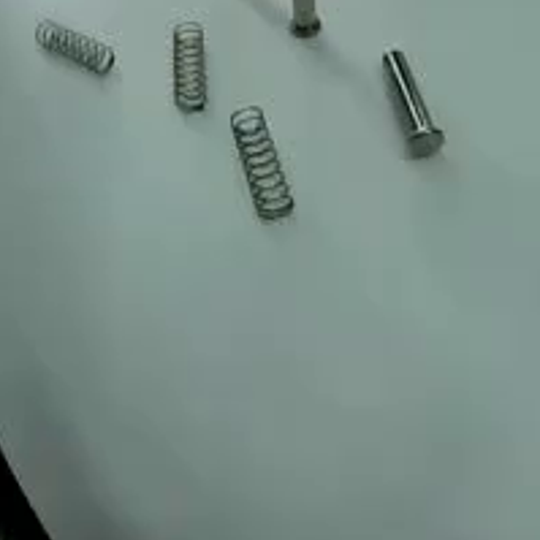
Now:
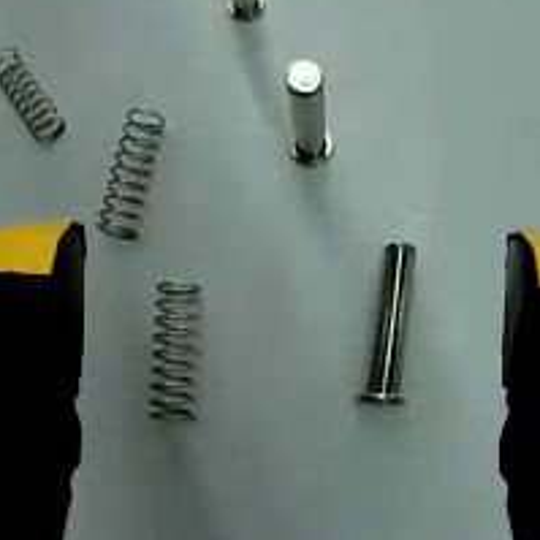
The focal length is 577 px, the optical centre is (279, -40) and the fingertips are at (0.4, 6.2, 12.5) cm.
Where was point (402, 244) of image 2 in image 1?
[392, 52]
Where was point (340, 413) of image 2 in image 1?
[392, 165]
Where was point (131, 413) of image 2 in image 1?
[238, 221]
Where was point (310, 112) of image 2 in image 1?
out of view
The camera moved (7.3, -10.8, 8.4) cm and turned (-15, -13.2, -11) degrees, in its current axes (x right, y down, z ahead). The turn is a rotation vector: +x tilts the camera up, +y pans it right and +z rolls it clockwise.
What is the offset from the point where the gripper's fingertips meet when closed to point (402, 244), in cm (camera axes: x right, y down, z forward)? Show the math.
In image 1: (392, 52)
Lens distortion: too large to triangulate
Estimated depth ≈ 18.3 cm
Right of the camera ≈ 4.3 cm
Down from the camera ≈ 10.0 cm
Offset = (right, down, depth) − fingertips = (4.3, 10.0, 18.3) − (0.4, 6.2, 12.5) = (3.9, 3.8, 5.8) cm
If I closed now, would that point be between the fingertips? no
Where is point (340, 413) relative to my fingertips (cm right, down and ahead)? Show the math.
In image 1: (392, 165)
Lens distortion: too large to triangulate
Estimated depth ≈ 14.8 cm
Right of the camera ≈ 2.0 cm
Down from the camera ≈ 15.1 cm
Offset = (right, down, depth) − fingertips = (2.0, 15.1, 14.8) − (0.4, 6.2, 12.5) = (1.6, 8.9, 2.3) cm
If I closed now, would that point be between the fingertips? no
